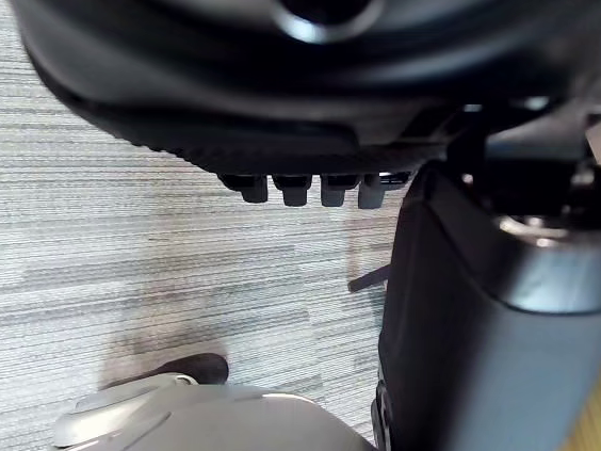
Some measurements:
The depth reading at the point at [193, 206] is 0.59 meters.
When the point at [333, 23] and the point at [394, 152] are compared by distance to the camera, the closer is the point at [333, 23].
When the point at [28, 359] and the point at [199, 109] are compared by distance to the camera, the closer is the point at [199, 109].
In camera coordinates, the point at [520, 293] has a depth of 0.04 meters.
